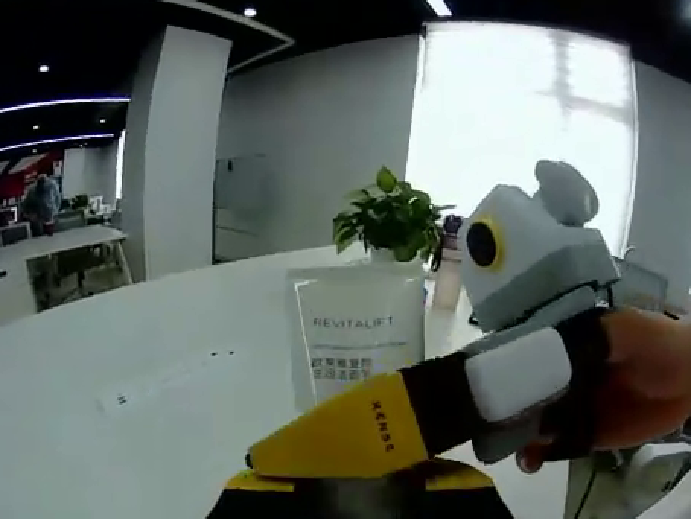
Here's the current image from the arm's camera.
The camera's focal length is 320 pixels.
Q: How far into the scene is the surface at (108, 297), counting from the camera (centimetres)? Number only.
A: 74.8
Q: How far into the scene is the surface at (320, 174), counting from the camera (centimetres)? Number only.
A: 282.4
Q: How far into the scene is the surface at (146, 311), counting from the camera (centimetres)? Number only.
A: 69.1
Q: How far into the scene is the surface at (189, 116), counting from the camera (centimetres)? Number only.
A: 229.8
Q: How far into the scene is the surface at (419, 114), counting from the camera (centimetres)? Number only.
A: 232.2
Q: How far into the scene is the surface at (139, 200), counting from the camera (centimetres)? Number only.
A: 220.8
